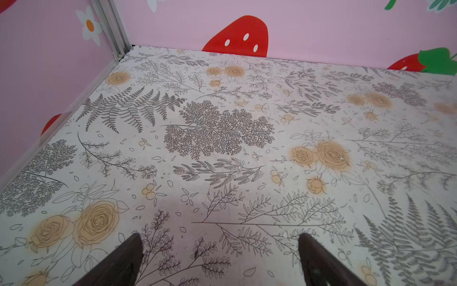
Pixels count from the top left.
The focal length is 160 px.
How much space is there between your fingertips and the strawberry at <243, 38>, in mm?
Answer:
I estimate 371 millimetres.
